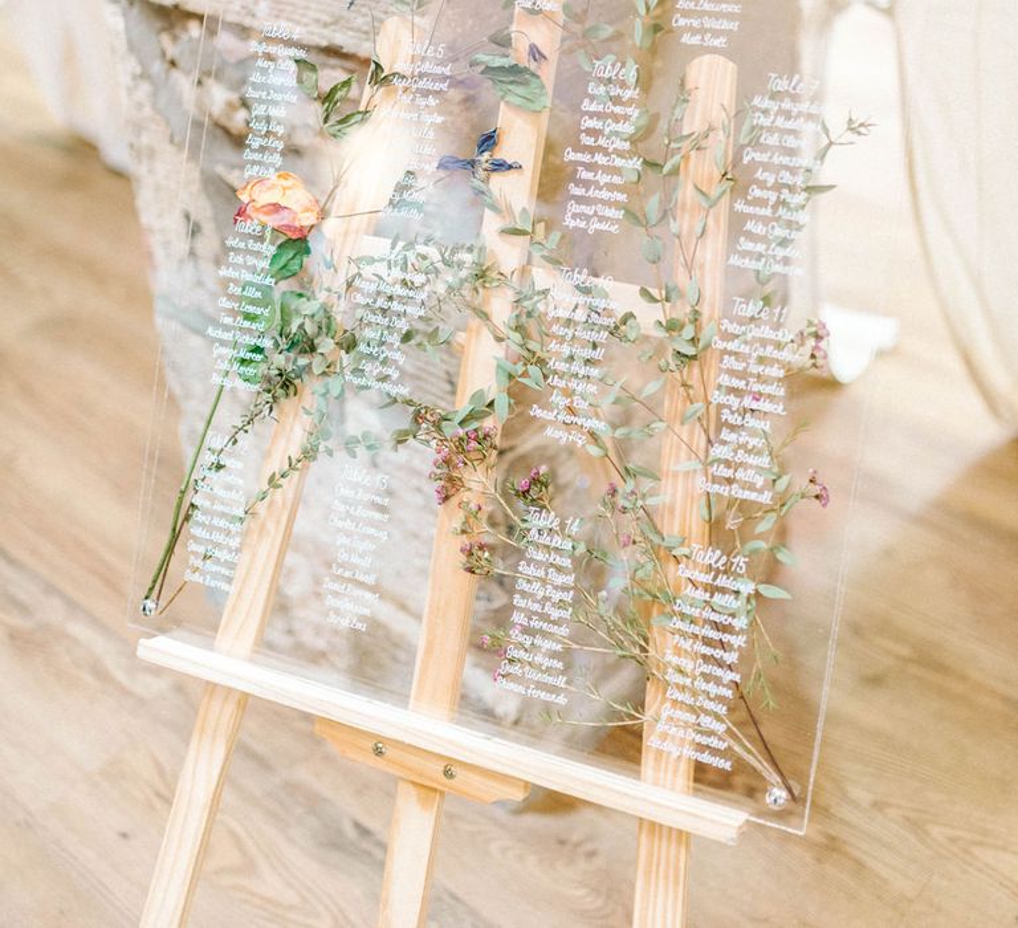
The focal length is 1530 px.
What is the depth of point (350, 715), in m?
1.279
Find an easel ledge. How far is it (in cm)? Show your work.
Pixel: (451, 741)
Edge pixels: (138, 646), (742, 826)
Size in the image = sqrt((742 - 138)^2 + (826 - 646)^2) = 630 px
Actual size ≈ 51.5 cm
Depth = focal length * actual size / size in the image = 1530 * 51.5 / 630 = 125.1 cm
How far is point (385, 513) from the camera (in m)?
1.298
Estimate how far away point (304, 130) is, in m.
1.326
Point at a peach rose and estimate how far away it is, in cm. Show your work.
Pixel: (280, 204)
Edge pixels: (237, 191), (321, 218)
Size in the image = sqrt((321 - 237)^2 + (218 - 191)^2) = 88 px
Actual size ≈ 7.5 cm
Depth = focal length * actual size / size in the image = 1530 * 7.5 / 88 = 130.4 cm
